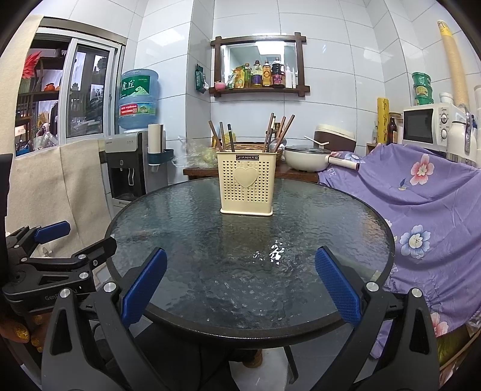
**How do the beige perforated utensil holder and the purple floral cloth compare, which is closer to the camera?**
The beige perforated utensil holder.

**Please check if the beige perforated utensil holder's width goes beyond 7 cm. Answer yes or no.**
Yes.

**The white pan seen at column 303, row 158 to the purple floral cloth seen at column 384, row 181, how far in centimetres?**
46.0 cm.

**depth from camera for the white pan
Report lengths in centimetres.**
93.6 cm.

